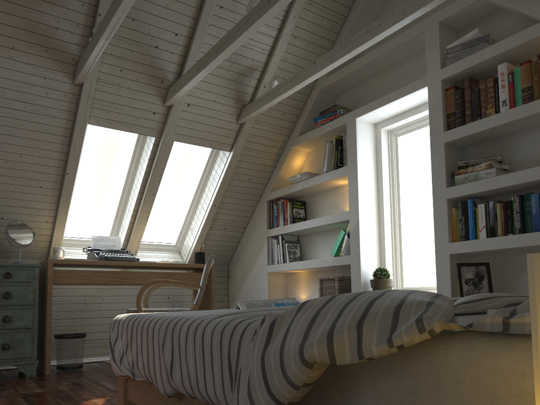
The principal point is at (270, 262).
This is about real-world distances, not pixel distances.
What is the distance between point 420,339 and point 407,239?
2.88 meters

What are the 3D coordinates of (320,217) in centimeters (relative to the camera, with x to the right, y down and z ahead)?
(39, -35, 359)

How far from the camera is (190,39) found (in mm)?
3055

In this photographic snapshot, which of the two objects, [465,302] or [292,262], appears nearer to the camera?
[465,302]

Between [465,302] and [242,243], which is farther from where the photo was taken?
[242,243]

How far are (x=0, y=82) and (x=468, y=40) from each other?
273cm

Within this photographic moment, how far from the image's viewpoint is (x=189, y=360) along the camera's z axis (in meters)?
1.12

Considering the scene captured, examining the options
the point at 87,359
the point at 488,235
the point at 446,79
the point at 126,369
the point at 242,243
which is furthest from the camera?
the point at 242,243

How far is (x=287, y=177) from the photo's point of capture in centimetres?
413

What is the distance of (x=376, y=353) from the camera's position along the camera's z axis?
24.3 inches

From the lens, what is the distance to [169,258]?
4398mm

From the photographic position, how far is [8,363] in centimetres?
304

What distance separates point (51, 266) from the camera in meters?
3.26

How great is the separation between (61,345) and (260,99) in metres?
2.29

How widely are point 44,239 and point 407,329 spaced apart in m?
3.59

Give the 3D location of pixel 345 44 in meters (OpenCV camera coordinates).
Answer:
(0.43, -1.25, 2.65)

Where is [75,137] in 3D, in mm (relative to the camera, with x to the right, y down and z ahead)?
(-1312, -847, 3132)

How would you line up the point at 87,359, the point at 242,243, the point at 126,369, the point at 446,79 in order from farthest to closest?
1. the point at 242,243
2. the point at 87,359
3. the point at 446,79
4. the point at 126,369

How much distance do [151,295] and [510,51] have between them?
10.7ft

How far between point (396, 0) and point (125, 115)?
2.09 metres

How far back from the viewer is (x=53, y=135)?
10.2 ft

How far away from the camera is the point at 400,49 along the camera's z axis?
3070 millimetres

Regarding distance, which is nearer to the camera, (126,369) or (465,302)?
(465,302)
